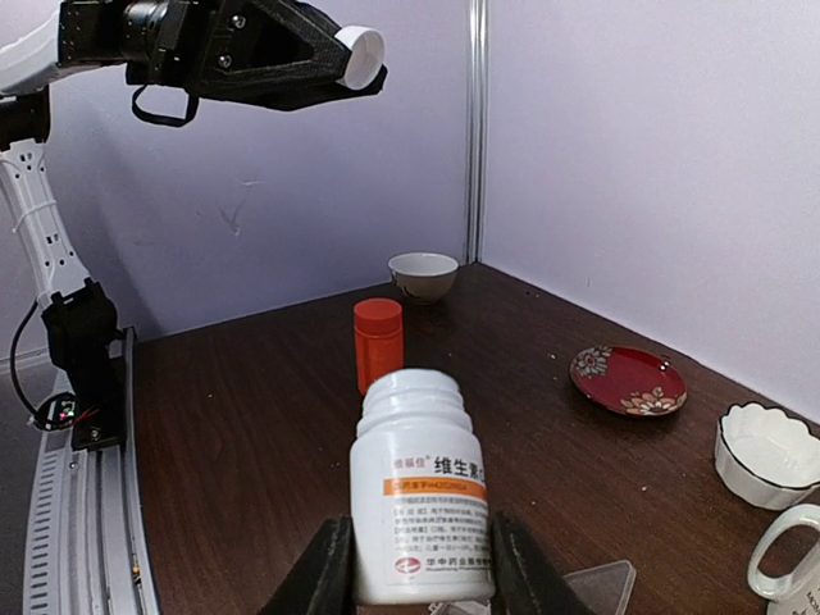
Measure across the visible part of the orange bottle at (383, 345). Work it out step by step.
Real size ~ 5.0 cm
Endpoints: (357, 347), (403, 344)
Apparent size = sqrt((403 - 357)**2 + (347 - 344)**2) = 46 px
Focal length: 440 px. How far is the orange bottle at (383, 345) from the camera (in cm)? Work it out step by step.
Distance from the camera = focal length * real size / apparent size = 440 * 5.0 / 46 = 47.8 cm
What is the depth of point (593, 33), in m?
0.60
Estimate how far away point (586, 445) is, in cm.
41.3
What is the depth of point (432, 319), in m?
0.68
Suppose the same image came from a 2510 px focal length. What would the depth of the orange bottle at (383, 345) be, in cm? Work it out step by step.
Distance from the camera = focal length * real size / apparent size = 2510 * 5.0 / 46 = 272.8 cm
